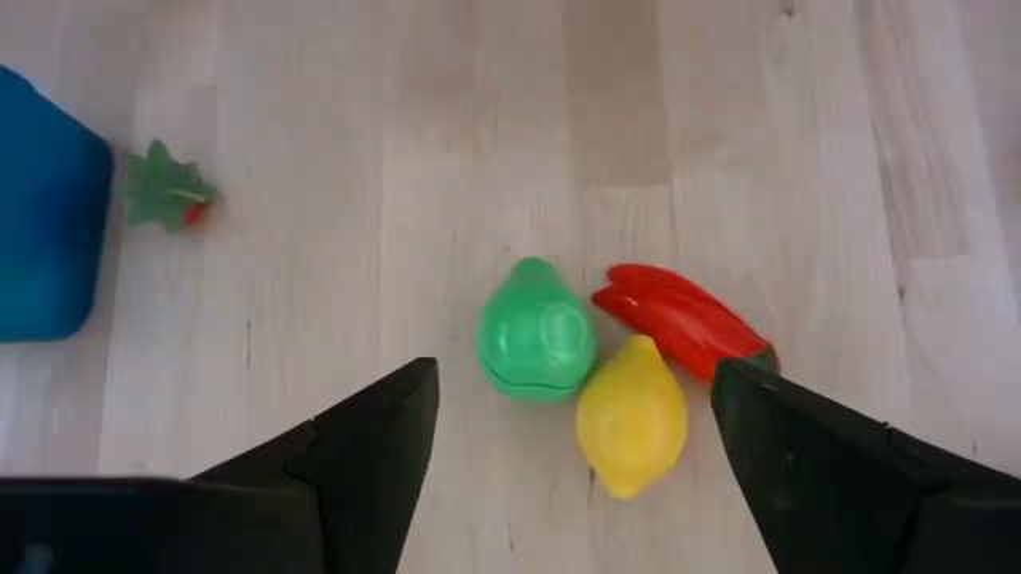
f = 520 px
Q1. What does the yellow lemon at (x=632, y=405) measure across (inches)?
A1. 1.7in.

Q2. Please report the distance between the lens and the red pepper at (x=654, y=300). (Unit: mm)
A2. 214mm.

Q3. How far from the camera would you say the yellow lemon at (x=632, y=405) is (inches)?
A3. 7.3in.

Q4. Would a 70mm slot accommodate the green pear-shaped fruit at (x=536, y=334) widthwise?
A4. Yes.

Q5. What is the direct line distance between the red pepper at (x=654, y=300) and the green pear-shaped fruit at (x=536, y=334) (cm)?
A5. 5.8cm.

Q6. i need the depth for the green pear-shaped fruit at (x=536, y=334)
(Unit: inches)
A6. 7.3in.

